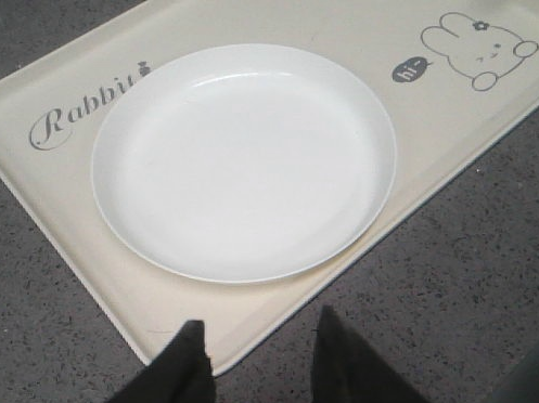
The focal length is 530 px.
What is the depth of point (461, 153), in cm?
33.7
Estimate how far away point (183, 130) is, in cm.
35.6
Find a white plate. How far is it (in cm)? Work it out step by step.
Location: (243, 161)
Endpoints: (92, 163), (395, 163)
Span in pixels = 395 - 92 = 303 px
Real span ≈ 18.2 cm
Depth = focal length × real span / span in pixels = 530 × 18.2 / 303 = 31.8 cm
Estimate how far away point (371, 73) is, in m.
0.379
